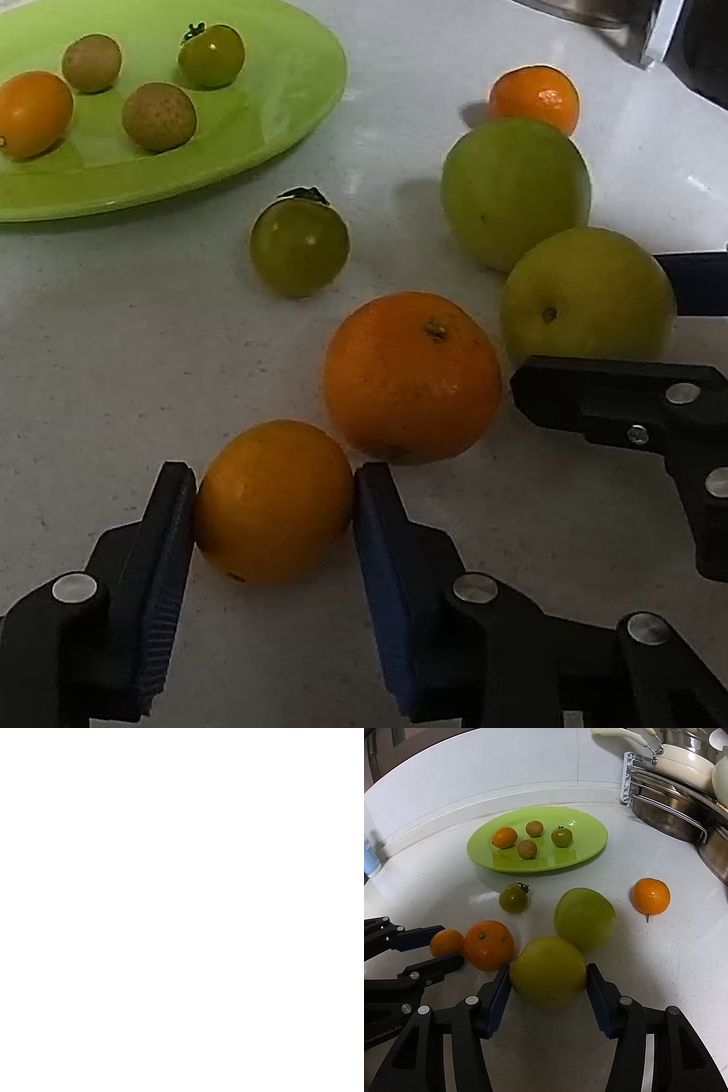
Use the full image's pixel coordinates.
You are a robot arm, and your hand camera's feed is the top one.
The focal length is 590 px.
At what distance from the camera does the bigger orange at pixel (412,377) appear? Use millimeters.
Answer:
The camera is 124 millimeters from the bigger orange at pixel (412,377).
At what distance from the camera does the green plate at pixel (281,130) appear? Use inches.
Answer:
Its depth is about 7.7 inches.
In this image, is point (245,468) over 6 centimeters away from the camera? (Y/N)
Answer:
Y.
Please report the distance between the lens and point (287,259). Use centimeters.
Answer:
15.9 centimeters or so.
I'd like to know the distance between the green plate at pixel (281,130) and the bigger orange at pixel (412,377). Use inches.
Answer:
4.6 inches
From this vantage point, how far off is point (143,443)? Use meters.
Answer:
Its depth is about 0.139 meters.
